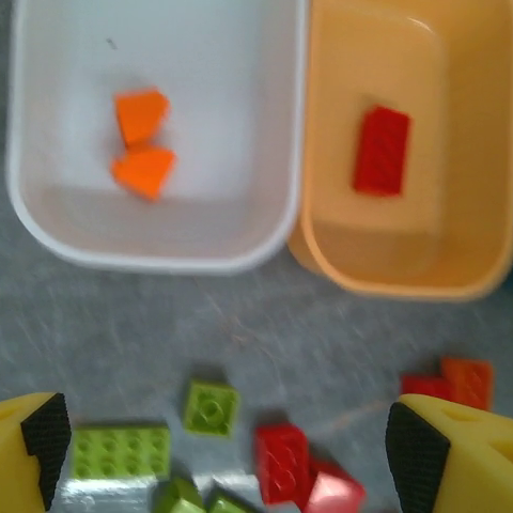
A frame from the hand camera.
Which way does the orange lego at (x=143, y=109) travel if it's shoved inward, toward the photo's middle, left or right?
right
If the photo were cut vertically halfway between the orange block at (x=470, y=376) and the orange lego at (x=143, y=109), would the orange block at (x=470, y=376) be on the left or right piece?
right
